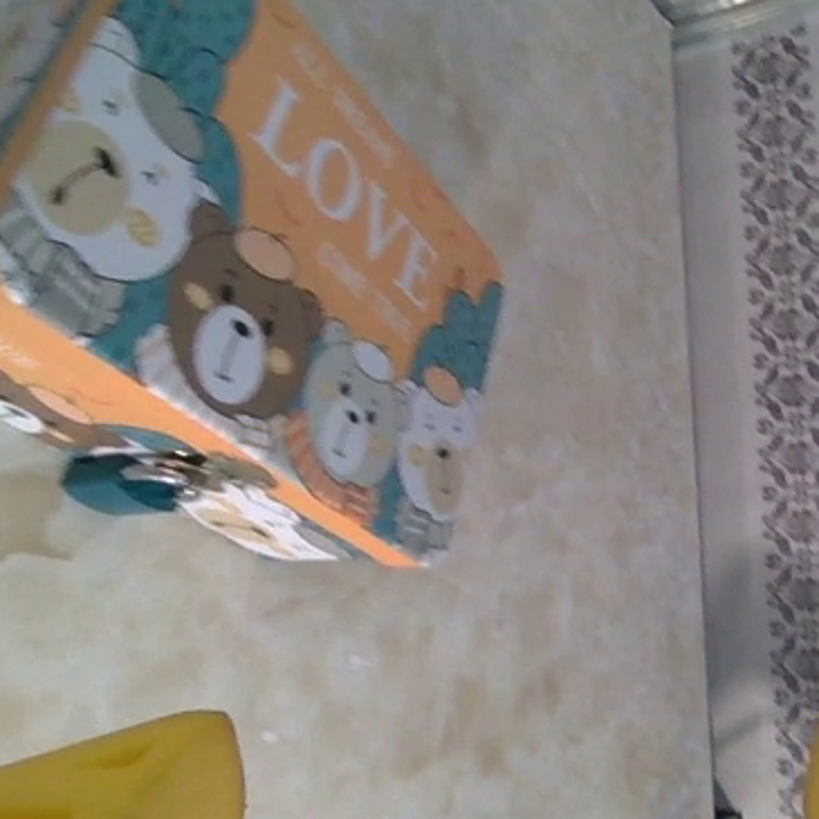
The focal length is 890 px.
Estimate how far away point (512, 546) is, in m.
0.483
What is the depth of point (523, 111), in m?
0.533
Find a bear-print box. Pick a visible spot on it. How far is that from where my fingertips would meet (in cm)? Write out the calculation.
Where the fingertips would meet: pixel (524, 760), depth: about 9.4 cm
Bear-print box: pixel (160, 241), depth: about 21.1 cm
Ahead = object depth - fingertip depth = 21.1 - 9.4 = 11.7 cm
Right of the fingertips: about -8.6 cm
Down from the fingertips: about -8.2 cm
Total distance = sqrt(ahead^2 + right^2 + down^2) = sqrt(11.7^2 + (-8.6)^2 + (-8.2)^2) = 16.7 cm
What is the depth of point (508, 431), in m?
0.488
